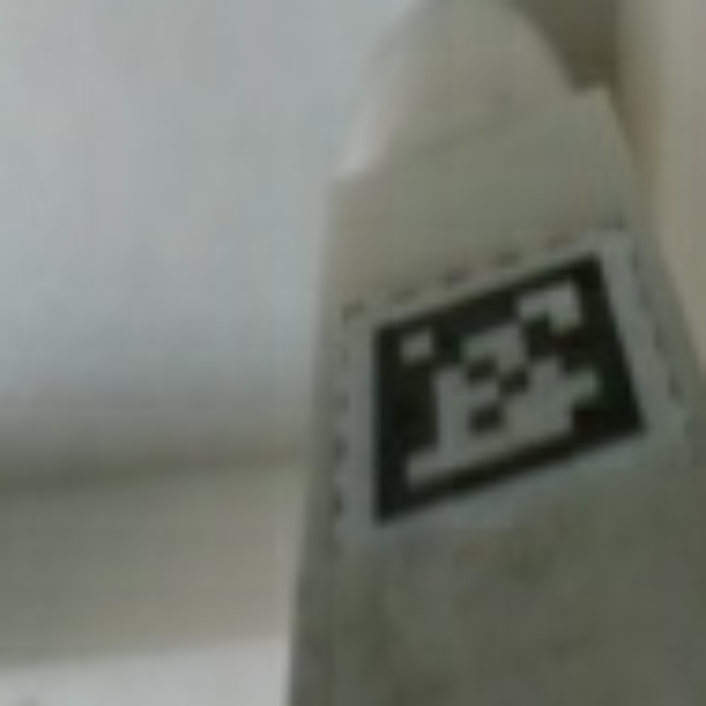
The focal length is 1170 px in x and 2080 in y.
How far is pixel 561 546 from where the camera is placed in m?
0.08

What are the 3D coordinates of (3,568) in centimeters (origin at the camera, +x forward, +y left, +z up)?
(15.5, 4.4, -1.5)

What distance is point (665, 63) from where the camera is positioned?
123 millimetres

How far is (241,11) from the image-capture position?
14.8 centimetres

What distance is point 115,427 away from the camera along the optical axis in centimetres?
16.1

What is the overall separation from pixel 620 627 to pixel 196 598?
0.08 metres

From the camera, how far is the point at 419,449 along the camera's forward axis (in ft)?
0.30

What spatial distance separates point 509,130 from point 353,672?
0.06 metres

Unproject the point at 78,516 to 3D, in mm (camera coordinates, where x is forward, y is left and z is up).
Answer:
(159, 36, -12)

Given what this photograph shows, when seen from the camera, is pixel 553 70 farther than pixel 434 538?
Yes

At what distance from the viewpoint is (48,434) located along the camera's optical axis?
161 mm

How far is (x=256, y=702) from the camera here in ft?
0.47

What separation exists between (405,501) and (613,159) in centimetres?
3.8

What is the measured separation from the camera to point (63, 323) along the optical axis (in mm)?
158

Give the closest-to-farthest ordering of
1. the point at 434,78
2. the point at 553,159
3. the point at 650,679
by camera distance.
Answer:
the point at 650,679, the point at 553,159, the point at 434,78

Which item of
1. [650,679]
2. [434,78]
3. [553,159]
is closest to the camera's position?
[650,679]

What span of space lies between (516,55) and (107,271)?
0.182 feet

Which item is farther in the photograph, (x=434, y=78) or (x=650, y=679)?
(x=434, y=78)

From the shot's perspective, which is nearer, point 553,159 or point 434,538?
point 434,538

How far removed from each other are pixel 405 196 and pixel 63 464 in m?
0.06

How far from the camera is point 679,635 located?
70 millimetres

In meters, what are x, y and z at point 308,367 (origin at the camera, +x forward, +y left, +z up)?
(0.159, 0.006, -0.001)
